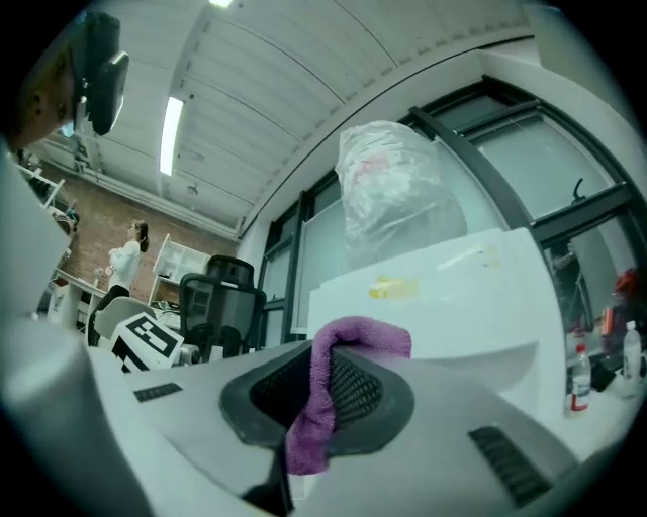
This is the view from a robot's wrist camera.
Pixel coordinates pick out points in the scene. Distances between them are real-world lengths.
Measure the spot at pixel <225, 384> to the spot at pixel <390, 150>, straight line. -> about 41.3 centimeters
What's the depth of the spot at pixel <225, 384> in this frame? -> about 4.5 centimeters
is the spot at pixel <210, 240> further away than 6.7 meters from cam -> no
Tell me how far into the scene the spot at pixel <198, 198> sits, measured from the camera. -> about 228.6 centimeters
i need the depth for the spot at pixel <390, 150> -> about 27.1 centimeters
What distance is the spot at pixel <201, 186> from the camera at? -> about 206.5 centimeters
